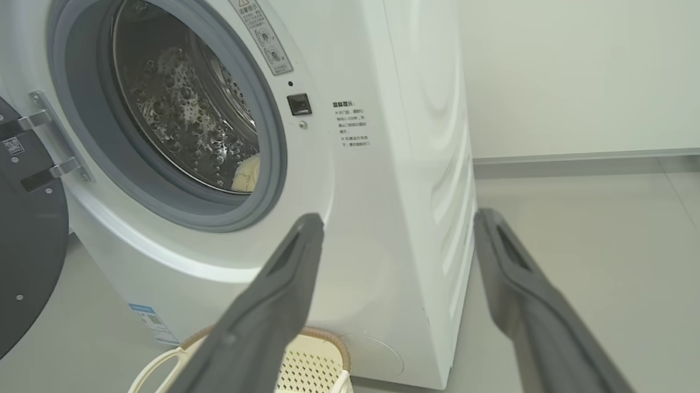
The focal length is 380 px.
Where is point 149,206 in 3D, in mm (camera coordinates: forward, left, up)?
(580, 282, -13)

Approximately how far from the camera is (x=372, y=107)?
0.338 metres

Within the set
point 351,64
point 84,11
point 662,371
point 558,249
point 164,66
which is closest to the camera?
point 351,64

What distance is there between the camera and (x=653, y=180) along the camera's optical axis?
0.868m

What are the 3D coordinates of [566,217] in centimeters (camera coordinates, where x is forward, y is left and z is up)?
(84.0, -50.0, -5.0)

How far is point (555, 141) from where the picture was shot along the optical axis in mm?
925

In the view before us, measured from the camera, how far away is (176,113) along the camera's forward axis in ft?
2.205

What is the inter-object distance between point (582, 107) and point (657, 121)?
0.175m

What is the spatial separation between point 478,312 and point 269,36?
0.571 metres

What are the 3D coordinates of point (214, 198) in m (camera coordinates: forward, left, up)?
(0.604, 0.201, -0.002)

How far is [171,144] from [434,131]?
1.374 ft

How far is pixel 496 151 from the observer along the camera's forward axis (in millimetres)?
992

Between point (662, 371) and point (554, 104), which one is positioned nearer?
point (662, 371)

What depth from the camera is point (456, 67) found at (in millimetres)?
586

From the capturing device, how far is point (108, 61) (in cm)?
53.7

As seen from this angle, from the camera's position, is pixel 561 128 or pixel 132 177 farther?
pixel 561 128

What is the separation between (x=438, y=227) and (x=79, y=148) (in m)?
0.503

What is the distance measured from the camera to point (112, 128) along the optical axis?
0.561m

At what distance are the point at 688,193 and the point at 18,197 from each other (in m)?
1.228

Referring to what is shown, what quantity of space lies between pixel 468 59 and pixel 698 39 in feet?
1.621

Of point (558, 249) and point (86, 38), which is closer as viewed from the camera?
point (86, 38)

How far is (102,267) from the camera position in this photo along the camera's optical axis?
70.8 cm

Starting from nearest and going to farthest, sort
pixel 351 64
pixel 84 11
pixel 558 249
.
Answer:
pixel 351 64 → pixel 84 11 → pixel 558 249
